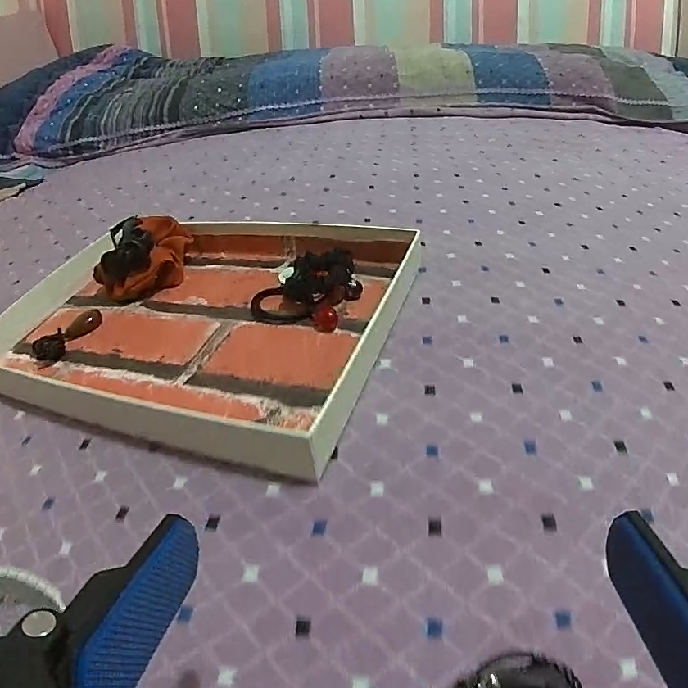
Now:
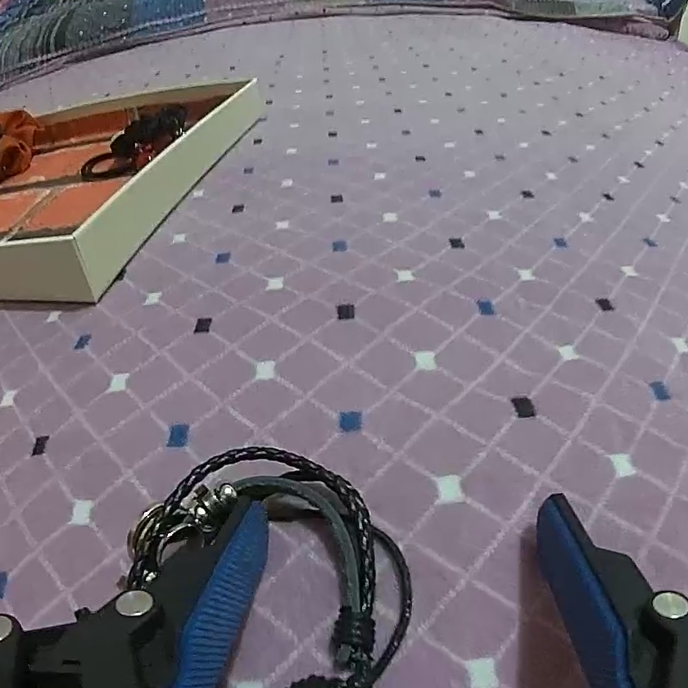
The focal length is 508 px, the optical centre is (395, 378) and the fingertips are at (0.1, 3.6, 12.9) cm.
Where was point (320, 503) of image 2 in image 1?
[557, 687]
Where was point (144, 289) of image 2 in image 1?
[364, 476]
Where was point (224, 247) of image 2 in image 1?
[429, 439]
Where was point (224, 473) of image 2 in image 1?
[490, 668]
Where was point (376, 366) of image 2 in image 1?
[576, 573]
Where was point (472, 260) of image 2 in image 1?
[633, 465]
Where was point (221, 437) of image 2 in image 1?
[471, 632]
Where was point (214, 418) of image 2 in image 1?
[462, 616]
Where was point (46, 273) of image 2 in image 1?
[270, 454]
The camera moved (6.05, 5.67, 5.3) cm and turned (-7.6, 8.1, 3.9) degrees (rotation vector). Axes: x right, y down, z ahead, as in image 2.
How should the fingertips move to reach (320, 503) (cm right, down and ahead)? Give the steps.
Match in image 1: (557, 687)
Lens distortion: too large to triangulate
Depth by eye ≈ 11.9 cm
Right of the camera = (x − centre x) × depth ÷ focal length = (320 − 395) × 11.9 ÷ 508 = -1.8 cm
Down from the camera = (y − centre y) × depth ÷ focal length = (503 − 378) × 11.9 ÷ 508 = 2.9 cm
Offset = (right, down, depth) − fingertips = (-1.8, 2.9, 11.9) − (0.1, 3.6, 12.9) = (-1.9, -0.7, -1.0) cm
Is that point where the fingertips would close? yes
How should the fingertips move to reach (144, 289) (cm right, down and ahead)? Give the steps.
Match in image 1: (364, 476)
Lens distortion: too large to triangulate
Depth by eye ≈ 19.8 cm
Right of the camera ≈ -10.9 cm
Down from the camera ≈ -3.8 cm
Offset = (right, down, depth) − fingertips = (-10.9, -3.8, 19.8) − (0.1, 3.6, 12.9) = (-11.0, -7.4, 6.9) cm
Is that point where the fingertips would close? no
